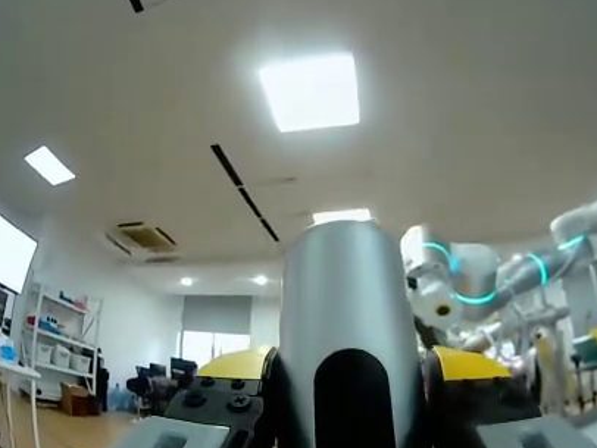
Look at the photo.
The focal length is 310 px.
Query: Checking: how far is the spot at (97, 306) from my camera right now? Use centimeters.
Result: 398.0 cm
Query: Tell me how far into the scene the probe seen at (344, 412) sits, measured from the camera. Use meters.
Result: 0.070 m
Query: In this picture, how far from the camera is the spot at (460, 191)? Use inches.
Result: 111.6 in
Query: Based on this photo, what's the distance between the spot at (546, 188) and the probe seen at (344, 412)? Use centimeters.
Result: 373.7 cm
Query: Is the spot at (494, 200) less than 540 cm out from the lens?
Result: yes
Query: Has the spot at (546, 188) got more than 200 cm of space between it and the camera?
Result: yes
